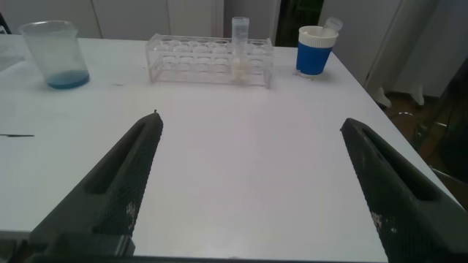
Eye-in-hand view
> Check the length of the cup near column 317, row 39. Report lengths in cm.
10.3
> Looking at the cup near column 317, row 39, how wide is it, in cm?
6.2
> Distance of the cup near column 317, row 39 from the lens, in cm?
45.6
